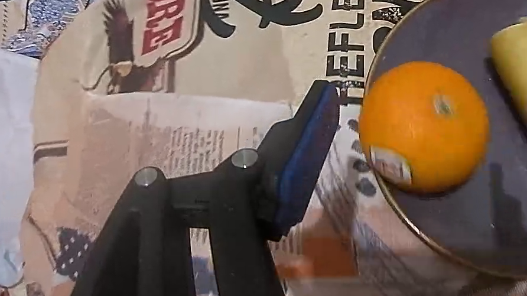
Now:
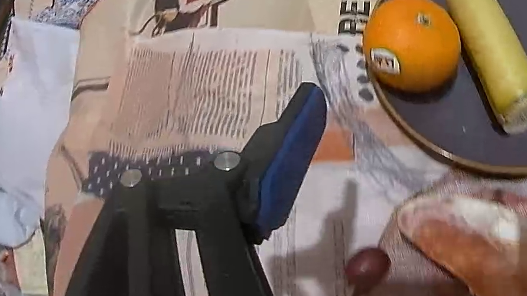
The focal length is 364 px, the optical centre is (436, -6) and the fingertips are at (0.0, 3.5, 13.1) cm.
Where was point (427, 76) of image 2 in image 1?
[445, 176]
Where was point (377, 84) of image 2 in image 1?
[380, 179]
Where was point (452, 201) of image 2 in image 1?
out of view
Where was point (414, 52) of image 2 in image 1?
[429, 152]
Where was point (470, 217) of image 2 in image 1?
out of view
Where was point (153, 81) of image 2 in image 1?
[111, 155]
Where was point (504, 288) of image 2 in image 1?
out of view
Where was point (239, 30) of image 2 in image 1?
[202, 99]
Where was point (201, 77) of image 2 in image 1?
[161, 160]
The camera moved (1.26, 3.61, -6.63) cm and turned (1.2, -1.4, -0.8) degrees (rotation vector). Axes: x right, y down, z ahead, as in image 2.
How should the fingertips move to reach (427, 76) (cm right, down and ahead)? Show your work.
Match in image 1: (445, 176)
Lens distortion: too large to triangulate
Estimated depth ≈ 20.9 cm
Right of the camera = (x - centre x) * depth / focal length = (427 - 436) * 20.9 / 364 = -0.5 cm
Down from the camera = (y - centre y) * depth / focal length = (76 - (-6)) * 20.9 / 364 = 4.7 cm
Offset = (right, down, depth) - fingertips = (-0.5, 4.7, 20.9) - (0.0, 3.5, 13.1) = (-0.5, 1.2, 7.8) cm
Is that point where the fingertips would close? no
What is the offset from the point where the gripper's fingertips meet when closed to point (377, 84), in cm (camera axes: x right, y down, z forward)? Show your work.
Match in image 1: (380, 179)
Lens distortion: too large to triangulate
Estimated depth ≈ 22.4 cm
Right of the camera ≈ -3.7 cm
Down from the camera ≈ 5.7 cm
Offset = (right, down, depth) - fingertips = (-3.7, 5.7, 22.4) - (0.0, 3.5, 13.1) = (-3.7, 2.2, 9.3) cm
Is that point where the fingertips would close? no
